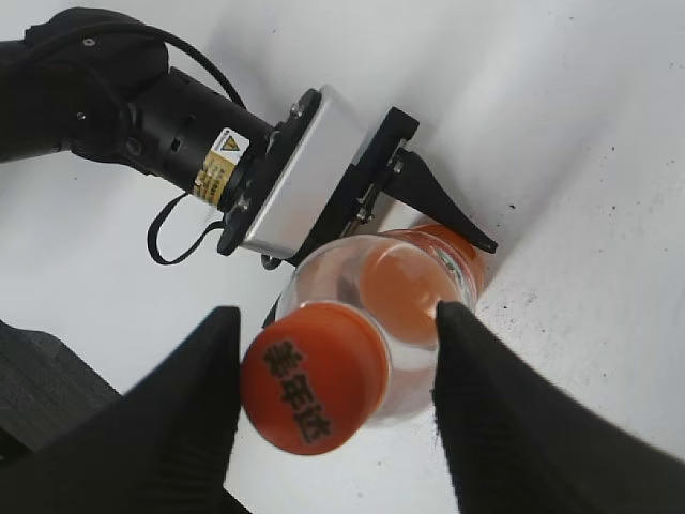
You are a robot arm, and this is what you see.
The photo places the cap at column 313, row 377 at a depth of 105mm.
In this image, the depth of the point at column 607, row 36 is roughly 299mm.
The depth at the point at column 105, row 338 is 424mm.
